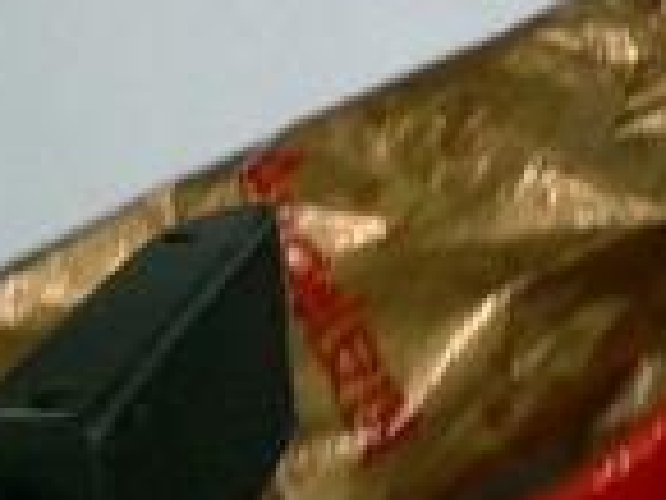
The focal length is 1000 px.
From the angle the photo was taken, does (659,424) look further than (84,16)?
No

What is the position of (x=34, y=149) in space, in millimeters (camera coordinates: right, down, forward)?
(-61, -22, 230)

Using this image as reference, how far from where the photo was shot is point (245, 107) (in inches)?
8.90

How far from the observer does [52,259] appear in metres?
0.18

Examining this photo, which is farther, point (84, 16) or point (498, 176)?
point (84, 16)

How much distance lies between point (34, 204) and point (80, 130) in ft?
0.06

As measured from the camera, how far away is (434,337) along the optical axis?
0.484ft

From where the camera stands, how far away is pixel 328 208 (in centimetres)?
16.9

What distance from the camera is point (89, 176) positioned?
224mm

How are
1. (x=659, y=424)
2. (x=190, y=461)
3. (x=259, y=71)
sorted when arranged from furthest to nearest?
(x=259, y=71)
(x=659, y=424)
(x=190, y=461)

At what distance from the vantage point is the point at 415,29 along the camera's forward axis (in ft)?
0.75

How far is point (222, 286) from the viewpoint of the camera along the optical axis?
80 millimetres

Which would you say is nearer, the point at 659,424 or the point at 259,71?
the point at 659,424

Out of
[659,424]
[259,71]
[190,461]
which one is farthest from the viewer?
[259,71]

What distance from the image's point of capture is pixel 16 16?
25.4 cm

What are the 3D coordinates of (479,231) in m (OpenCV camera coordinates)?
(0.023, -0.003, 0.154)

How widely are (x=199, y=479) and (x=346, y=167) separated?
0.10 meters

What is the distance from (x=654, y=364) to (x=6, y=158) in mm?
148

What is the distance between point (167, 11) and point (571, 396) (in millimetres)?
148

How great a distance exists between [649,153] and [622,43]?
2.9 cm

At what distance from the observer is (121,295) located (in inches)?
3.10

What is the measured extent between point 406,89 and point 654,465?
7.8 cm

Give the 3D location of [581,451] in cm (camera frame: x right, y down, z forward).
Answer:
(3.6, 3.0, 14.4)
